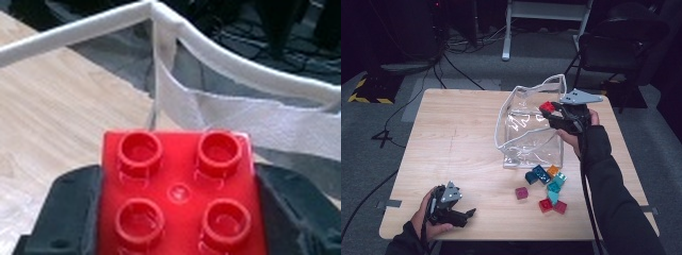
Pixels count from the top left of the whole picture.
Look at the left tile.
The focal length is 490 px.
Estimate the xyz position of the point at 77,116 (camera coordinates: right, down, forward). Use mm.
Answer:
(-90, -11, 475)

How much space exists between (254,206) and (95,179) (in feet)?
0.107

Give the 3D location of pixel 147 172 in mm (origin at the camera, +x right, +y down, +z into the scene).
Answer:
(-5, 10, 106)

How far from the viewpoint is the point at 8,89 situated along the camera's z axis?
48.7 cm

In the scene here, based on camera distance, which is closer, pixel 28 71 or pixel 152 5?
pixel 152 5

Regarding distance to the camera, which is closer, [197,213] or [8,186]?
[197,213]

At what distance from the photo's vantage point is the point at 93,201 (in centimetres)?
8.8

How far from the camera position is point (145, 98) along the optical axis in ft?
1.701

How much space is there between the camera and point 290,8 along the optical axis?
1769 millimetres

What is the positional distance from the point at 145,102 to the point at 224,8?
158.8cm

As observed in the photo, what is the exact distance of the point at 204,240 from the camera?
93 millimetres

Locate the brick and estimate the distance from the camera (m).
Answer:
[179, 206], 0.102 m

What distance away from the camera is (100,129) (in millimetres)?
467

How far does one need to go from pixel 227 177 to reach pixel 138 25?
0.442 feet

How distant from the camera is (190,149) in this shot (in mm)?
117

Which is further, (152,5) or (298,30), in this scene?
(298,30)

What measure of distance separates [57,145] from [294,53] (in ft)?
5.527

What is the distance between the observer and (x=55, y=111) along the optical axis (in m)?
0.474
